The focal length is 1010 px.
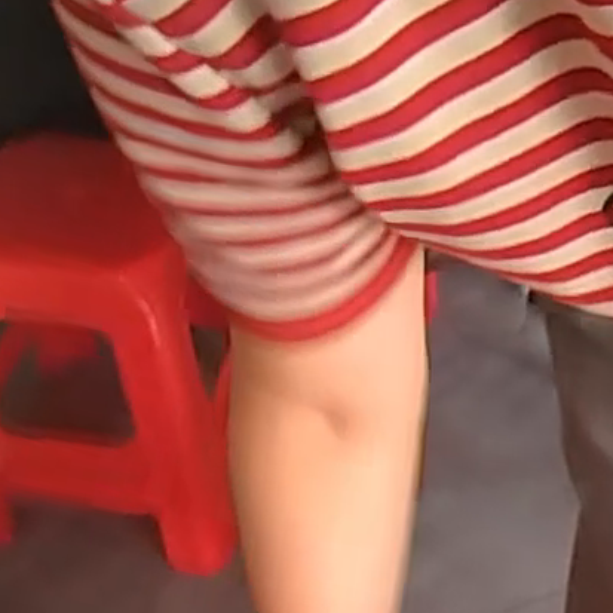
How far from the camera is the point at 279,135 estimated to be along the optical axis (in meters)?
0.27

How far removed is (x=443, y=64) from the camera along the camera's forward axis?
0.23 metres

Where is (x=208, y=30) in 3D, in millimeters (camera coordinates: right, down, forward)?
(-23, -65, 237)

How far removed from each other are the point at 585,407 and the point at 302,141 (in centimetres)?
33.4

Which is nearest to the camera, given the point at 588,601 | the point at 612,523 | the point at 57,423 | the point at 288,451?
the point at 288,451

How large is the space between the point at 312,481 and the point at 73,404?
1161mm

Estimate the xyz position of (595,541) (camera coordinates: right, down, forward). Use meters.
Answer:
(0.180, 0.146, 0.640)

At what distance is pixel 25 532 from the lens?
1456 mm

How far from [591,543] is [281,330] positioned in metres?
0.38

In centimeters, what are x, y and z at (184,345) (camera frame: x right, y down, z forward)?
(-13.5, 4.2, 111.5)

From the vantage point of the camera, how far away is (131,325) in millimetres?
1095

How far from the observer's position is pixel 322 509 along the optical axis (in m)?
0.44

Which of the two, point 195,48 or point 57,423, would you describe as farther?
point 57,423

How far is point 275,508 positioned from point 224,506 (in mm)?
811

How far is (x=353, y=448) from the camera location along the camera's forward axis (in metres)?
0.43

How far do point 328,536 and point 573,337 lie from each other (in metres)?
0.20

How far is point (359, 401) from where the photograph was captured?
427 mm

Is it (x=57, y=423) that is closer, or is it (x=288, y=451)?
(x=288, y=451)

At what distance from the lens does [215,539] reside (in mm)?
1240

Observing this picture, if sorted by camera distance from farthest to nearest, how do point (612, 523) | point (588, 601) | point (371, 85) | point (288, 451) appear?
point (588, 601), point (612, 523), point (288, 451), point (371, 85)

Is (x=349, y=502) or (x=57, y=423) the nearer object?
(x=349, y=502)

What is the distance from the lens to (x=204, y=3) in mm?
233

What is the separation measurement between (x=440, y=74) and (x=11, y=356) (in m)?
1.26
